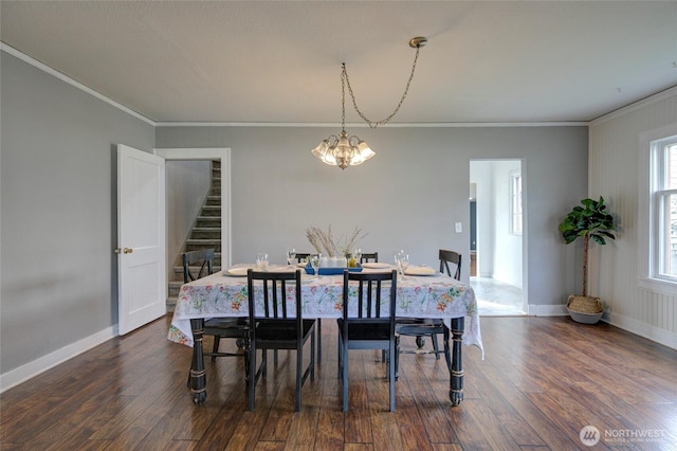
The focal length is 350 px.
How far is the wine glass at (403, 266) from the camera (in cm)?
282.2
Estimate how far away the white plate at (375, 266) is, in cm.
316.2
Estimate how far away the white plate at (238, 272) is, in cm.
267.0
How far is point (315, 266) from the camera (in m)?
2.732
